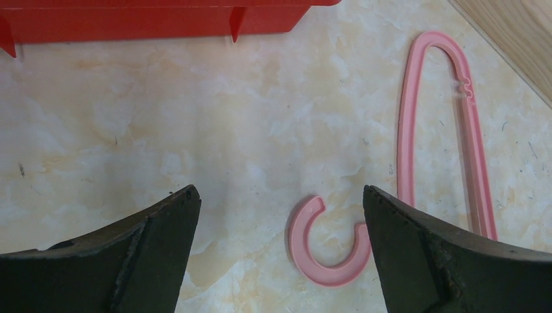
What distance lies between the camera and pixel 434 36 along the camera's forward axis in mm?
322

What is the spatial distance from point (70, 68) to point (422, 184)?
319mm

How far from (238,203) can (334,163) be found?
0.093 meters

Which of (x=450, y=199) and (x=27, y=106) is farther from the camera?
(x=450, y=199)

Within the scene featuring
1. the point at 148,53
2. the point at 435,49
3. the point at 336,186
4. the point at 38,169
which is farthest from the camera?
the point at 435,49

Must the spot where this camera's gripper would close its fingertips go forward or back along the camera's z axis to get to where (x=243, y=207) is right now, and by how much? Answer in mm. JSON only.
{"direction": "forward", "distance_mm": 72}

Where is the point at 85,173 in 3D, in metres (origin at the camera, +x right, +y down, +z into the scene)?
(-0.133, 0.012, 0.189)

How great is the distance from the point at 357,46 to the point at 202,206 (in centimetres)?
21.4

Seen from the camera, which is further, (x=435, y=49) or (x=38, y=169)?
(x=435, y=49)

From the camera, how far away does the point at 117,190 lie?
0.637 ft

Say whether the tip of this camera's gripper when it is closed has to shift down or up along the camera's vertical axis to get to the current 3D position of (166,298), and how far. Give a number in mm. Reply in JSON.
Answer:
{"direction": "down", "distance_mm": 34}

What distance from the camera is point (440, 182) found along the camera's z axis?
29.3cm

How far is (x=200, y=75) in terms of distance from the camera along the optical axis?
226 mm

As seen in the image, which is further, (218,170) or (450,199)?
(450,199)

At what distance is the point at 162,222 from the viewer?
0.101 metres

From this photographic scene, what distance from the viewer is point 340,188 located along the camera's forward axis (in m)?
0.253

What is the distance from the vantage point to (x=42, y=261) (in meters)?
0.050

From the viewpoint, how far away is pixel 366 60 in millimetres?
284

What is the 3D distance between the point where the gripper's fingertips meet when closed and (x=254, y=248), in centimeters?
9.0

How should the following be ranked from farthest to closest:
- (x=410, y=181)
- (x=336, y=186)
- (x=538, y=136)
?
(x=538, y=136) > (x=410, y=181) > (x=336, y=186)

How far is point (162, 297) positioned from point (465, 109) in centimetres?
35.3

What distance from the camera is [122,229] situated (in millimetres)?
87

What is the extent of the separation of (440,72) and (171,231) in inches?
13.02

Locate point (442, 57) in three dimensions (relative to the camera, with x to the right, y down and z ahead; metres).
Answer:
(0.188, -0.115, 0.323)

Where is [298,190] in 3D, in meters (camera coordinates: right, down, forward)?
(0.015, 0.029, 0.239)

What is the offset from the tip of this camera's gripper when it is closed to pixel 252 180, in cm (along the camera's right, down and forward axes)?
(-2.3, 0.0, 7.8)

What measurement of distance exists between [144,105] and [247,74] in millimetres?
85
